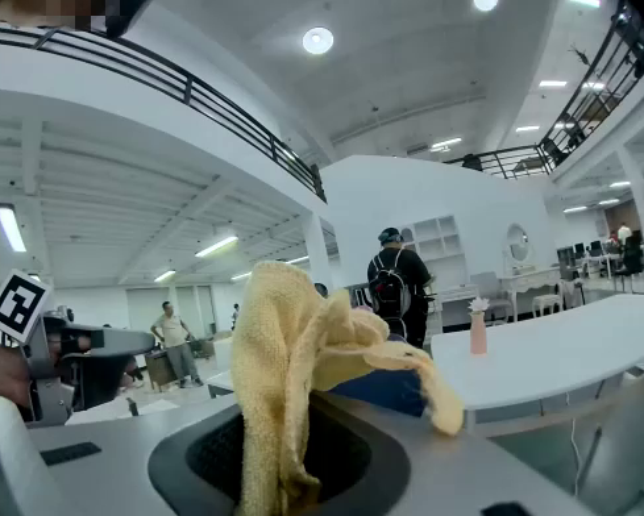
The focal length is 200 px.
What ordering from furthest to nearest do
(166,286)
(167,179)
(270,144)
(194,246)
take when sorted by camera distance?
(166,286) > (194,246) > (270,144) > (167,179)

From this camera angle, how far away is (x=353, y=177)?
3989 mm

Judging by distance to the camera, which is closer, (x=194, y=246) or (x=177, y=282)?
(x=194, y=246)

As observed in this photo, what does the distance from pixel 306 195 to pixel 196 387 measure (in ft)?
12.608

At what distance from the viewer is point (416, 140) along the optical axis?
22.991ft

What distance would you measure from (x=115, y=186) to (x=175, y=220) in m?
1.015

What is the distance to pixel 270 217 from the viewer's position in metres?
3.542

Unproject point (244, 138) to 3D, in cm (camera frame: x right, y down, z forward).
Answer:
(-79.9, -134.6, 195.5)

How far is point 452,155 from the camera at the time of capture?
678.7 centimetres

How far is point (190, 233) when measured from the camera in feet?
9.997

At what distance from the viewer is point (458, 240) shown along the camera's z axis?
306.8 cm

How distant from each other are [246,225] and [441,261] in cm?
343.7

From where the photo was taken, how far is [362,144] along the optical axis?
271.53 inches

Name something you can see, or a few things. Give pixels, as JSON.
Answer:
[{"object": "small pink bottle", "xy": [480, 331]}, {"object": "chair", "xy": [390, 394]}, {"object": "cloth", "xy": [283, 383]}]

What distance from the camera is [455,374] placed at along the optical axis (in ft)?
1.525

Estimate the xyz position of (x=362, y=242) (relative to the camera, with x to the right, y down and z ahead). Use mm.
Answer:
(752, -283, 3710)

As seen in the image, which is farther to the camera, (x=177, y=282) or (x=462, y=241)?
(x=177, y=282)

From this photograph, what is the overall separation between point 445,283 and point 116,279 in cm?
735.1
